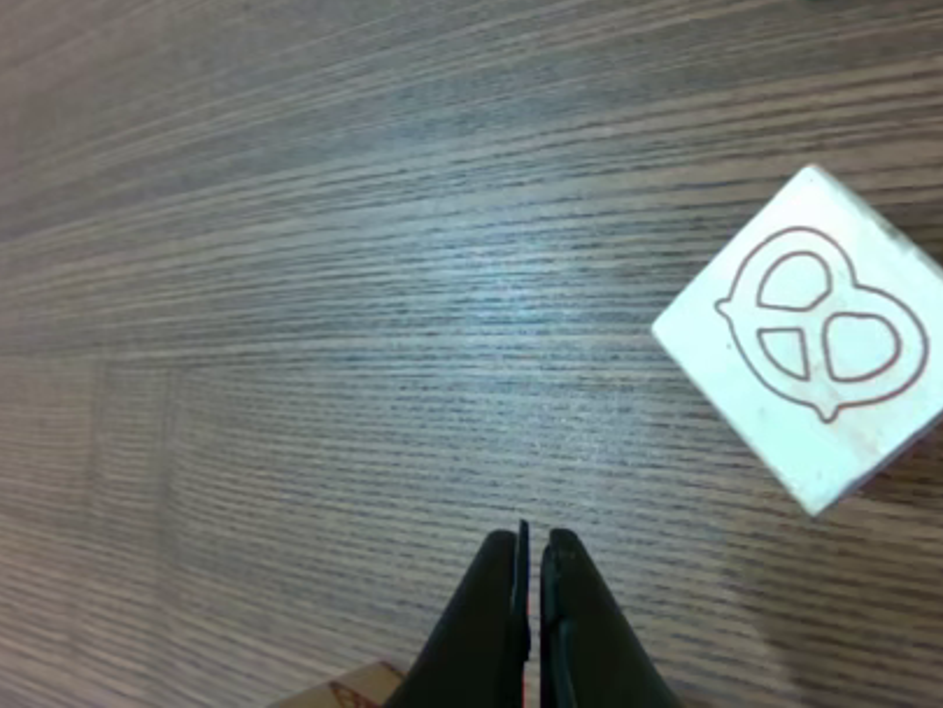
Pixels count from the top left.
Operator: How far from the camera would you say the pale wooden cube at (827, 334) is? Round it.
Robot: 3 in
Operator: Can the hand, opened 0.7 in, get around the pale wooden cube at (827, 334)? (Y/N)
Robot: N
